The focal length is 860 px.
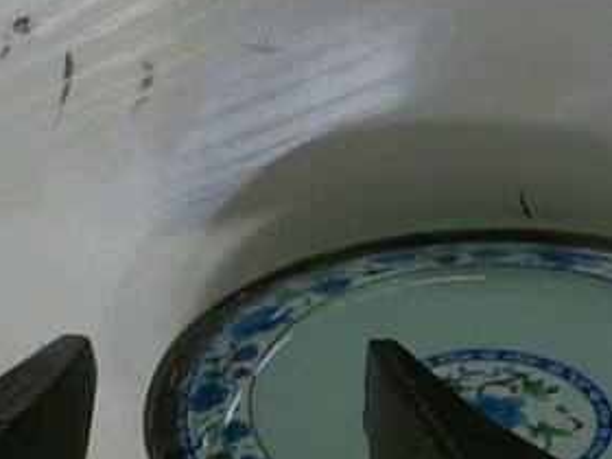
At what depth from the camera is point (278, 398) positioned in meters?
0.19

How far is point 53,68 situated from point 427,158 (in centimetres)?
6.5

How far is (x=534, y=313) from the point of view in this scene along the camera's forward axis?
164 millimetres

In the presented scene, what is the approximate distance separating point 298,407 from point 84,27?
0.10 m

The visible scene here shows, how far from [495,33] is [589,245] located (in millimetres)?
38

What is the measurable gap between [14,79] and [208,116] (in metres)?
0.03

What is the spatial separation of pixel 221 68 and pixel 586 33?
2.22 inches

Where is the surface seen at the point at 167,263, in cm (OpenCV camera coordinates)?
(-2.8, 0.7, 17.3)

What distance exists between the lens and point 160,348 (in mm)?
192

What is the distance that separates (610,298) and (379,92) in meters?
0.06

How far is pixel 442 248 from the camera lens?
14.6cm

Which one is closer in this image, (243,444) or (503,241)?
(503,241)

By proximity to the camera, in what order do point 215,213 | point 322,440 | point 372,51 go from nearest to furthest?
1. point 372,51
2. point 215,213
3. point 322,440

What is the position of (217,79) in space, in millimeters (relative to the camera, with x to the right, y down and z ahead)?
(-15, -25, 142)

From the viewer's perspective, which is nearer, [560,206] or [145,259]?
[560,206]

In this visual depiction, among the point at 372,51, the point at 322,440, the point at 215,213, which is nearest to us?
the point at 372,51

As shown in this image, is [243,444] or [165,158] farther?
[243,444]

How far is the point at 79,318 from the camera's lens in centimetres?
18.8

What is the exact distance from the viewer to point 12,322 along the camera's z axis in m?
0.19

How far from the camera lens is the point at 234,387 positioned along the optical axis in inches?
7.45

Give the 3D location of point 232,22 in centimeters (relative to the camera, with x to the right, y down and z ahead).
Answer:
(-1.2, -3.2, 13.4)

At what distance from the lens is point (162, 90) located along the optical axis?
144 millimetres

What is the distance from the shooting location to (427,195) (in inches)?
6.05
